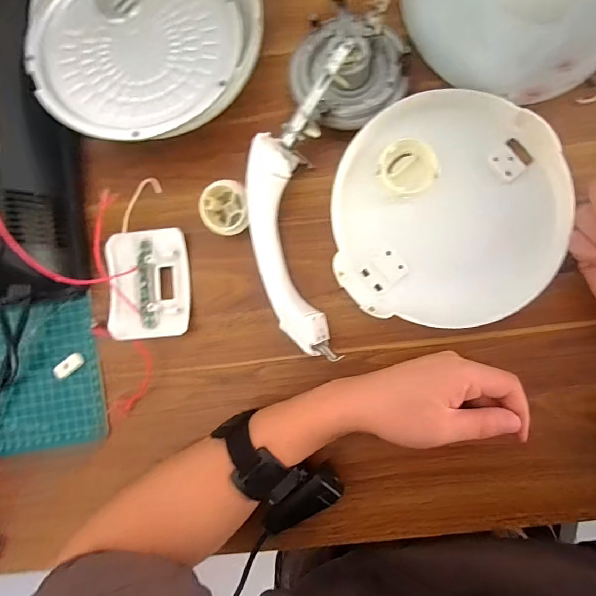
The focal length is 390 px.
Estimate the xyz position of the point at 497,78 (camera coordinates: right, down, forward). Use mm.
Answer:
(173, -189, 325)

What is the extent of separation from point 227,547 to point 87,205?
34.3 centimetres

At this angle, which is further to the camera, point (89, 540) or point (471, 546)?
point (471, 546)

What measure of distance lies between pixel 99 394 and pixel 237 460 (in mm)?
177

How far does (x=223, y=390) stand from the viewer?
0.388m

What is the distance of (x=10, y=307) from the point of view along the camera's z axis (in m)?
0.404

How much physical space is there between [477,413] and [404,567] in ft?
0.609

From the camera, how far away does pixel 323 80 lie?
1.147 feet

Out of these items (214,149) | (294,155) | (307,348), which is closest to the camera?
(307,348)

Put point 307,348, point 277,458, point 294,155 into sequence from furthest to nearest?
point 294,155 → point 307,348 → point 277,458

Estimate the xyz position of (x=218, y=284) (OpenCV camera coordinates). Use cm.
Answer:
(-7.2, -1.2, 39.7)

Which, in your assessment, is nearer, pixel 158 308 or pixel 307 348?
pixel 307 348

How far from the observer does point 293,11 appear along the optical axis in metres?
0.410

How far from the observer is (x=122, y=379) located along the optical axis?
0.406 m

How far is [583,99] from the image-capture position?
34.0 centimetres

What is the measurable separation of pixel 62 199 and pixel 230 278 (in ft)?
0.573

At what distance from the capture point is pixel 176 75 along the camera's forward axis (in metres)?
0.381

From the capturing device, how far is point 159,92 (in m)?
0.381

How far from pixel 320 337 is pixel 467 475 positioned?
18.7 cm

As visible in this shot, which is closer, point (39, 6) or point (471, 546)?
point (471, 546)

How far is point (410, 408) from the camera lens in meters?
0.277

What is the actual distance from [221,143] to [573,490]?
467mm

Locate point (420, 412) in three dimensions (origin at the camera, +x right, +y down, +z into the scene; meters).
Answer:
(0.091, 0.085, 0.275)
